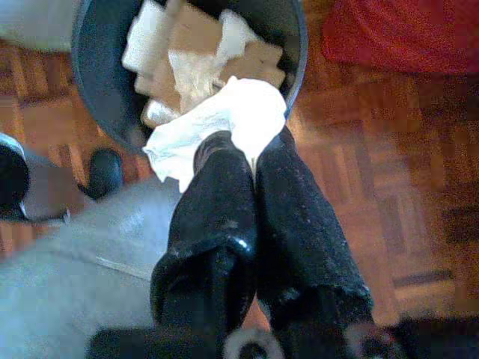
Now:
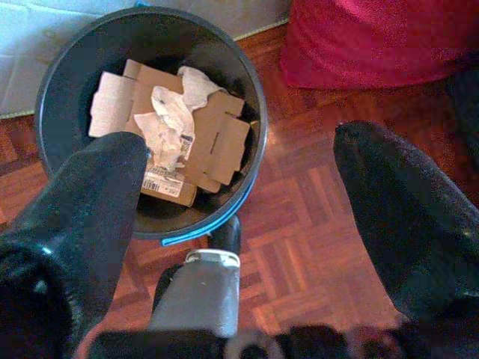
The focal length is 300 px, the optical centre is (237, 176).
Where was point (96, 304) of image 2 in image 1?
on the gripper
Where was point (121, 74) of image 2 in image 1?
[163, 6]
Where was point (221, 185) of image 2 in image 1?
hidden
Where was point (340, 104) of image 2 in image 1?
[378, 84]
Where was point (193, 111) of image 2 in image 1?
[228, 59]
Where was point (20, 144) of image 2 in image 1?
[51, 78]
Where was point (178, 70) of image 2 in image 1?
[220, 13]
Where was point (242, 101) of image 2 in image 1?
[281, 50]
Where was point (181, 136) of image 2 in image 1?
[211, 83]
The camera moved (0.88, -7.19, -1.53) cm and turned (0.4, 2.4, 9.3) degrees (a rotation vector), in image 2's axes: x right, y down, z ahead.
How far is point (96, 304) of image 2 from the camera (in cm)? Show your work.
Same point in image 1: it moves with the camera, so can't triangulate
Depth ~ 6.7 cm
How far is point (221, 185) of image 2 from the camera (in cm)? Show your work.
Same point in image 1: hidden, so can't triangulate
Depth ~ 49.5 cm
